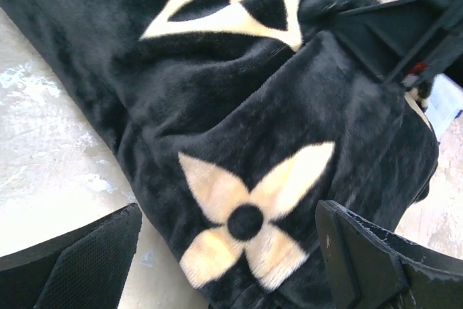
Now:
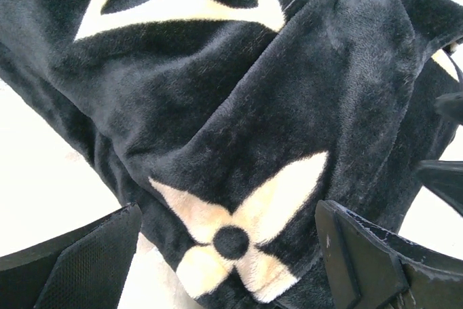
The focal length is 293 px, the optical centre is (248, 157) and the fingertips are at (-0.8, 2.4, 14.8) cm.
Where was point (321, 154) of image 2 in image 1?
[329, 143]
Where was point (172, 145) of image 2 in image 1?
[205, 128]
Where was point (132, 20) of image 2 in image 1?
[192, 28]
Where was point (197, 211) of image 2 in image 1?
[218, 187]
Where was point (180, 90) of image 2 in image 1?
[221, 83]
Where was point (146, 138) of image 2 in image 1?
[183, 120]
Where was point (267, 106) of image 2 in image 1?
[289, 99]
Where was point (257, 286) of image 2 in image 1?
[266, 268]
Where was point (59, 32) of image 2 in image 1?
[129, 31]
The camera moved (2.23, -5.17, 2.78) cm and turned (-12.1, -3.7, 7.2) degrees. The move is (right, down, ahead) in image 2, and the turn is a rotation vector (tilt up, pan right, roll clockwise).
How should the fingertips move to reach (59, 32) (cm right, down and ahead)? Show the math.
In image 1: (129, 31)
Lens distortion: small
Without the rotation = (129, 31) rotated by (12.1, 3.7, -7.2) degrees = (118, -29)
Shift in y = -29 − 32 = -61 px
Pixels from centre = -29 − 157 = -186 px
Depth = (focal length × move down − pixels from centre × move ahead) / shift = (293 × (-5.17) − (-186) × 2.78) / (-61) = (-1514.81 − (-517.08)) / (-61) = -997.73 / (-61) = 16.4 cm
Right of the camera ≈ -10.8 cm
Down from the camera ≈ -7.0 cm
From the fingertips = (right, down, depth) − fingertips = (-10.8, -7.0, 16.4) − (-0.8, 2.4, 14.8) = (-10.0, -9.4, 1.6) cm
If I closed now, would that point be between the fingertips? no
